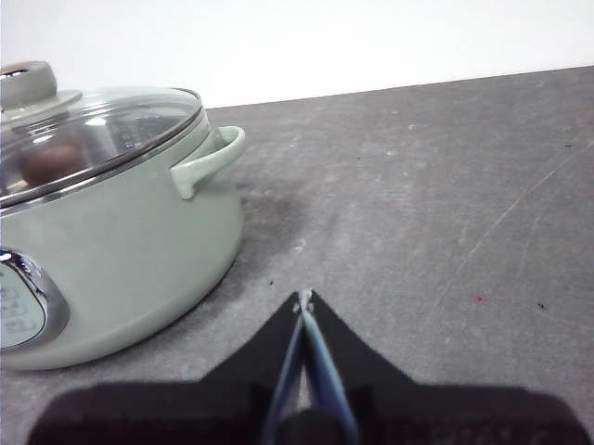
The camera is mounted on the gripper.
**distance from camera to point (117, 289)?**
roughly 0.267 m

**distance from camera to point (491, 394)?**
roughly 0.057 m

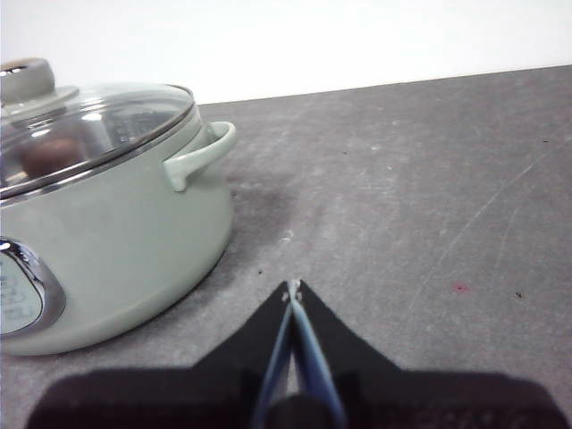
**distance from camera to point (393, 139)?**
roughly 0.529 m

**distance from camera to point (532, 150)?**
roughly 0.435 m

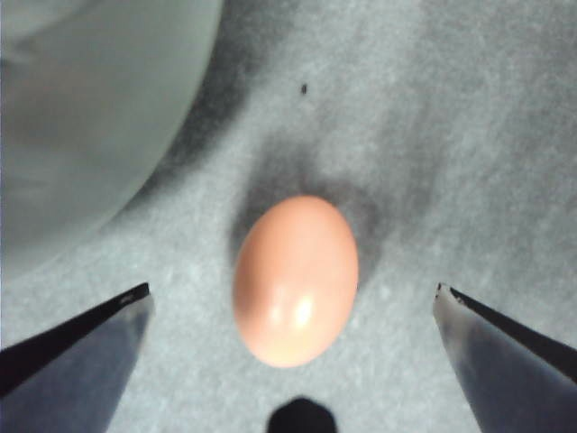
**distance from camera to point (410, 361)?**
roughly 0.163 m

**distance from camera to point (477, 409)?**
roughly 0.110 m

